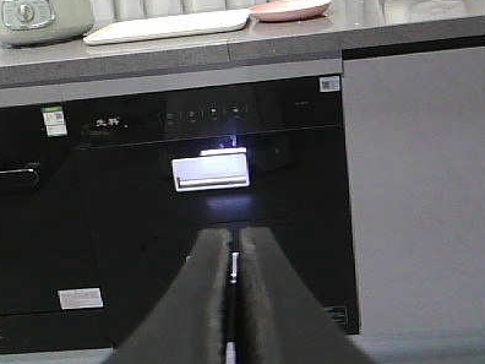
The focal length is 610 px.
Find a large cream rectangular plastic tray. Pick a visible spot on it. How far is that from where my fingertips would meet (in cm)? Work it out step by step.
Where the fingertips would meet: pixel (236, 274), depth ~ 12.0 cm
Large cream rectangular plastic tray: pixel (200, 23), depth ~ 149.2 cm
Ahead = object depth - fingertip depth = 149.2 - 12.0 = 137.2 cm
Right of the fingertips ~ -8.7 cm
Down from the fingertips ~ -27.3 cm
Total distance = sqrt(ahead**2 + right**2 + down**2) = sqrt(137.2**2 + (-8.7)**2 + (-27.3)**2) = 140.2 cm
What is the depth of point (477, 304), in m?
1.390
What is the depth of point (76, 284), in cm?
143.5
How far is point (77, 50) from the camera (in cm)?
134.2
